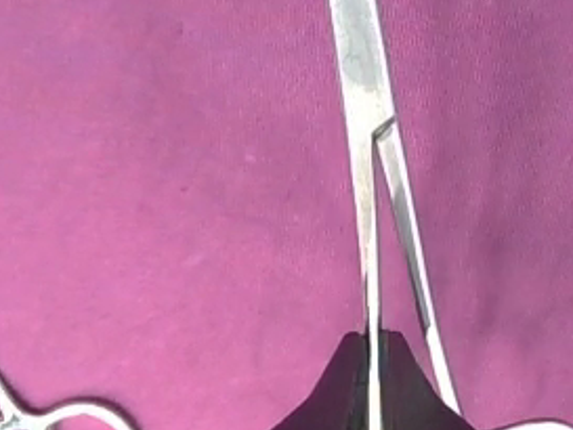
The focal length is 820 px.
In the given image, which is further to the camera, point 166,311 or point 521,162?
point 166,311

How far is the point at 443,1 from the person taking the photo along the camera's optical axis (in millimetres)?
153

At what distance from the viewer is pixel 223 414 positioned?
19.9cm

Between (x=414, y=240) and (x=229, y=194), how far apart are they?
0.132 ft

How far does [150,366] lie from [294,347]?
0.035m

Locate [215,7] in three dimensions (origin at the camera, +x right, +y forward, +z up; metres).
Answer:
(-0.013, 0.159, 0.040)

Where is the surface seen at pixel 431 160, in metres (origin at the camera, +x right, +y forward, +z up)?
(0.030, 0.166, 0.011)

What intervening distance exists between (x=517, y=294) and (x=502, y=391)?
0.026 meters

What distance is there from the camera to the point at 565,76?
0.511 feet

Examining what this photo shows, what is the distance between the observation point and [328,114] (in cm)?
16.5

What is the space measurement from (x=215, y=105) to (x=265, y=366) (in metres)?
0.063

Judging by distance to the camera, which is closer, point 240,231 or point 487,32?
point 487,32

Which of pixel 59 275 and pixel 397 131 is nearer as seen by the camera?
pixel 397 131

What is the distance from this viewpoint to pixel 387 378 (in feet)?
0.394

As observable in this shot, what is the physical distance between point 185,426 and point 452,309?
0.237 ft

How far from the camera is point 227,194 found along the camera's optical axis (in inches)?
6.88

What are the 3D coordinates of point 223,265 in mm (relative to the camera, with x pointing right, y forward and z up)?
(-13, 182, -11)

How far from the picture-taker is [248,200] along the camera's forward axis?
0.574ft

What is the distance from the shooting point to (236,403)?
0.645 ft

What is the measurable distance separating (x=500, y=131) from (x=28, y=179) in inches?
3.91

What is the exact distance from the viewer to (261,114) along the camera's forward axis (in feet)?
0.547
